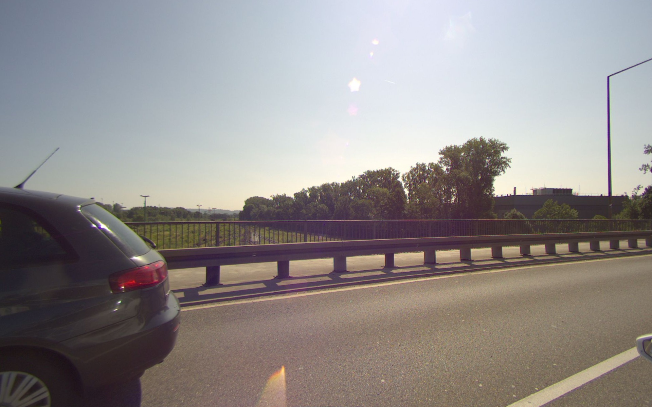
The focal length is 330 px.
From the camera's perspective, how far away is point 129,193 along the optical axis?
2.36 meters

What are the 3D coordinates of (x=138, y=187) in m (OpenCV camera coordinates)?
(-1.54, -0.15, 2.71)

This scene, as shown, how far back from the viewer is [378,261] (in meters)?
8.00

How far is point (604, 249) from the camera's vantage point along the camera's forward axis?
1150 cm

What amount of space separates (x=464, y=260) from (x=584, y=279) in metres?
2.43

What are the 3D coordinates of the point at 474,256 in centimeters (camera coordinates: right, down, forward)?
(397, 132, 911)

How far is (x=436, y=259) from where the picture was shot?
8.56m

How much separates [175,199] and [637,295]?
7.34 metres

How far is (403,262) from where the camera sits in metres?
8.00

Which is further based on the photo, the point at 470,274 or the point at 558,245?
the point at 558,245

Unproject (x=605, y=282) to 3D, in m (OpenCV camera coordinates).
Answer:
(5.62, 1.49, 6.78)

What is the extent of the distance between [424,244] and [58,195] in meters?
7.17

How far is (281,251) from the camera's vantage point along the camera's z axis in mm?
6200

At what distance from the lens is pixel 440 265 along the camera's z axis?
7.86m

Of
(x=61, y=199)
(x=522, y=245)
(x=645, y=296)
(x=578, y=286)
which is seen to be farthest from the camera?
(x=522, y=245)

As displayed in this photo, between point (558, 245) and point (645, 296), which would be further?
point (558, 245)

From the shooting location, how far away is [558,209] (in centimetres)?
7711

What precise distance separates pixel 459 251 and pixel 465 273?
192 cm

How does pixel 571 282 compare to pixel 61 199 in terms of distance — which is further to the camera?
pixel 571 282

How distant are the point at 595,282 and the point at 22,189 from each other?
864 centimetres

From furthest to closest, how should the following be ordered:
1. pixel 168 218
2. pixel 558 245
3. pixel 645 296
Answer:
pixel 558 245 → pixel 645 296 → pixel 168 218

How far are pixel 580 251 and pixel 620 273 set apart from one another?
3.51 m

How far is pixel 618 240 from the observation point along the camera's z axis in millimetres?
14629
